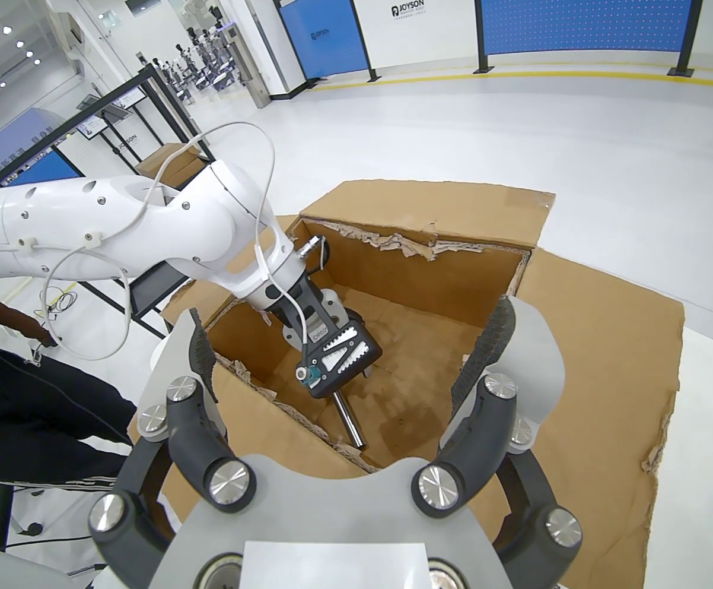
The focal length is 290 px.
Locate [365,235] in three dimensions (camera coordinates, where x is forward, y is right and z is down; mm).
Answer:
(376, 3, -75)

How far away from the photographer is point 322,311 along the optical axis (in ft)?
0.871

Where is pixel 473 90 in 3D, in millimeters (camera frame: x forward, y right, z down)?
(2278, 934, -1663)

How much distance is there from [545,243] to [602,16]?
188.8 centimetres

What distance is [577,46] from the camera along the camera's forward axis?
75.18 inches

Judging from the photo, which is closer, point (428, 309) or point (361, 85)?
point (428, 309)

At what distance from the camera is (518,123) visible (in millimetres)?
1794

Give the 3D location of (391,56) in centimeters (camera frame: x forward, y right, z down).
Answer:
(296.1, 35.4, -256.4)

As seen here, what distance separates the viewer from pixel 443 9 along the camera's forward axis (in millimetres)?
2330

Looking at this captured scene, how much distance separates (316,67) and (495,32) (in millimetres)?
2382

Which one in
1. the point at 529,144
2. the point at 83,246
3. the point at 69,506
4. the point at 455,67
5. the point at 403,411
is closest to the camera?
the point at 83,246

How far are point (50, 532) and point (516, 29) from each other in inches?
167.18

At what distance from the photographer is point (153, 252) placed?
0.231m

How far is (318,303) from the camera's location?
0.270 metres

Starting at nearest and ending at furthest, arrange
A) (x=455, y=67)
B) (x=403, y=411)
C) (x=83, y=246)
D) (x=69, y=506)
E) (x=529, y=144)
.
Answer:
(x=83, y=246) < (x=403, y=411) < (x=69, y=506) < (x=529, y=144) < (x=455, y=67)

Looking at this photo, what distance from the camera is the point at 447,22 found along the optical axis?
239.0 centimetres

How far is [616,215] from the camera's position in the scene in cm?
117.1

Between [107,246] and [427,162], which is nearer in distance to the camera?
[107,246]

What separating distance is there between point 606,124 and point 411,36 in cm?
215.1

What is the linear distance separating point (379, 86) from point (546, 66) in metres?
1.613

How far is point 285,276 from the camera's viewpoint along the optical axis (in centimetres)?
27.1

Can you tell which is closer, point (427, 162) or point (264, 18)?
point (427, 162)

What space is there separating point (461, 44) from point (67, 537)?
4.226 metres
